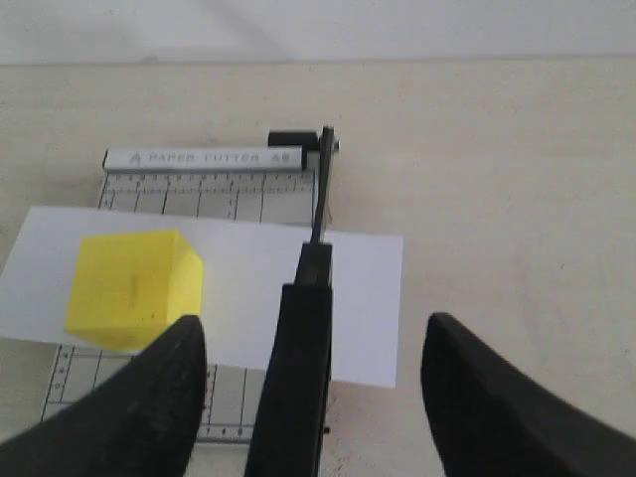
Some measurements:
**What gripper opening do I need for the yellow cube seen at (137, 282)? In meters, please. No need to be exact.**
Maybe 0.08 meters.

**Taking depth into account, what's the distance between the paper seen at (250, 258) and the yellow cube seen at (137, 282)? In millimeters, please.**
Close to 89 millimeters.

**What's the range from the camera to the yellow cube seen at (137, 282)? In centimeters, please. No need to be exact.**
29 centimeters, roughly.

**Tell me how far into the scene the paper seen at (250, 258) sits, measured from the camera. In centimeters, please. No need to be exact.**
36 centimeters.

